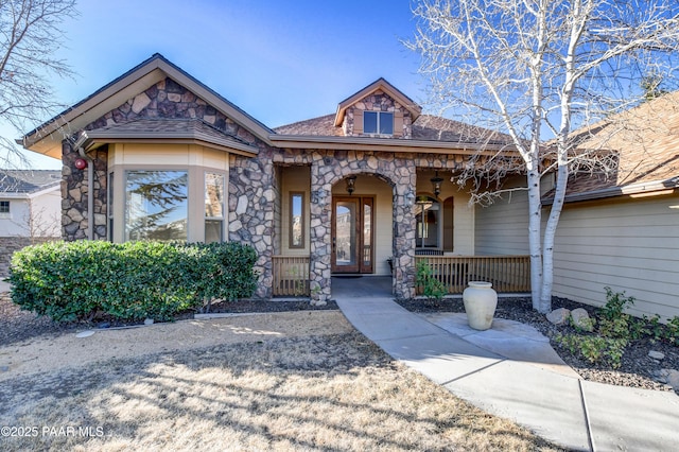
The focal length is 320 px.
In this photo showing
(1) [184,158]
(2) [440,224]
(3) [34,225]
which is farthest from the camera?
(3) [34,225]

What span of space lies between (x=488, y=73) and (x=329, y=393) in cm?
651

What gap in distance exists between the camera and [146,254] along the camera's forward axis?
5.34m

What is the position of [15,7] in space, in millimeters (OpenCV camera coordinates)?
(-5980, -4023, 5934)

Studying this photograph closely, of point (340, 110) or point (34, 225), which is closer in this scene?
point (340, 110)

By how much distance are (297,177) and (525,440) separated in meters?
8.51

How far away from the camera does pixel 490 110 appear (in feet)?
20.3

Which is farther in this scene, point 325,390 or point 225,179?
point 225,179

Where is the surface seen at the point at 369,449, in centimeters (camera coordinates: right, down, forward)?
(22, 163, 235)

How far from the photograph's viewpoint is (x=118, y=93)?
21.8 ft

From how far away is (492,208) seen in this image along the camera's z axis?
996 cm

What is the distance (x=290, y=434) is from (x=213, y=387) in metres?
1.14

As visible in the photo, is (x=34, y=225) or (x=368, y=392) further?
(x=34, y=225)

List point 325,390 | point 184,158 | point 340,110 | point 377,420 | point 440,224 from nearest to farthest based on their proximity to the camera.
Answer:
point 377,420
point 325,390
point 184,158
point 340,110
point 440,224

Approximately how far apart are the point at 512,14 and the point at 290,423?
7524 mm

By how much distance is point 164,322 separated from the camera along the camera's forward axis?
18.4 feet

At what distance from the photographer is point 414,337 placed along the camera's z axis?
4805 mm

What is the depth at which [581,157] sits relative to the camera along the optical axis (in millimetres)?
5824

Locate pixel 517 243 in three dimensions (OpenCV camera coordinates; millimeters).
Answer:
(4865, 479, 8805)

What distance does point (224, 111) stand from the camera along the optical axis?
22.9 ft

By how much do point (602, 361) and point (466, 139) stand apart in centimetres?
494

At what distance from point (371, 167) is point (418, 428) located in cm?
548

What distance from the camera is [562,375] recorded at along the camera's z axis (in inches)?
144
